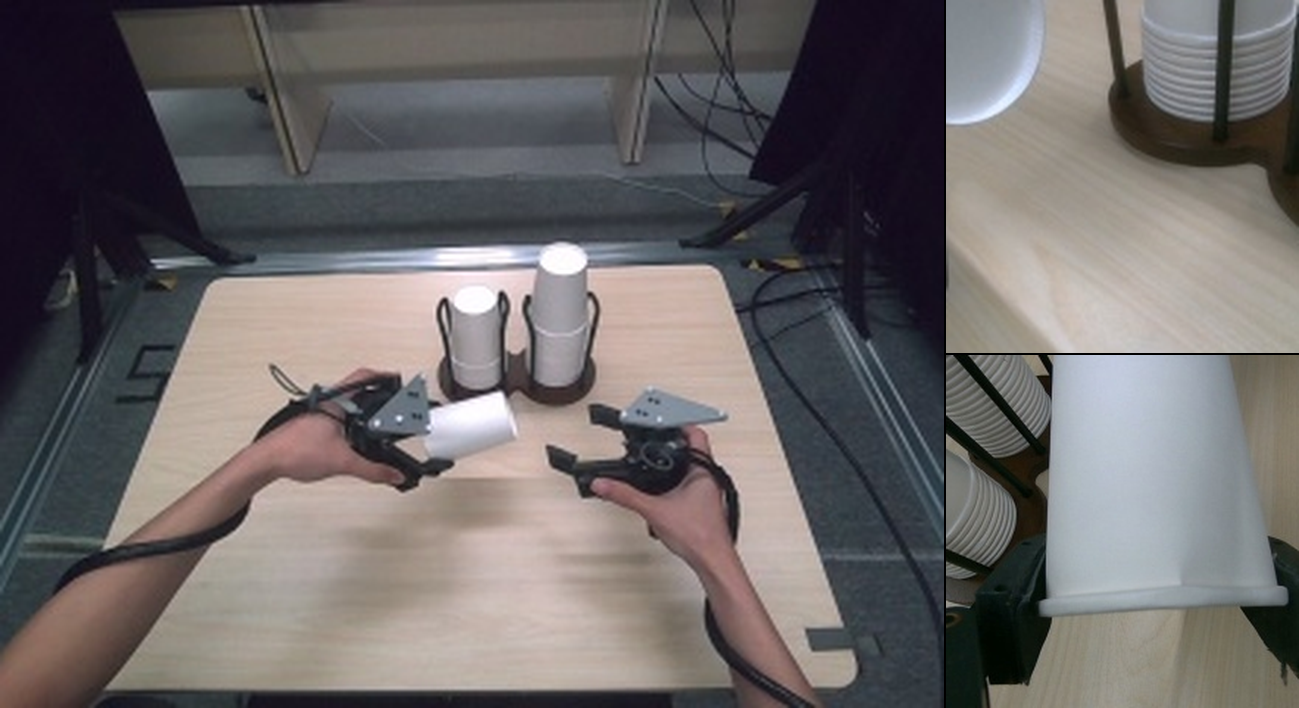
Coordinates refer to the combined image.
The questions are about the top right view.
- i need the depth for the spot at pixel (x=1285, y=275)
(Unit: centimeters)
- Its depth is about 19.8 centimeters.
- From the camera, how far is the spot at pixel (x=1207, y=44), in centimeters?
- The camera is 23.0 centimeters from the spot at pixel (x=1207, y=44).
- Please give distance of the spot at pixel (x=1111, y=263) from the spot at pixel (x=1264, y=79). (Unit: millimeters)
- Straight line: 113 millimeters.
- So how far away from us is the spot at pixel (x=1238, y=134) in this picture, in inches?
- It's 9.8 inches away.
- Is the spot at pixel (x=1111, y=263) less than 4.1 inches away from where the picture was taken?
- nope
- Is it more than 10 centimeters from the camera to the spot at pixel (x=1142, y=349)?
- yep
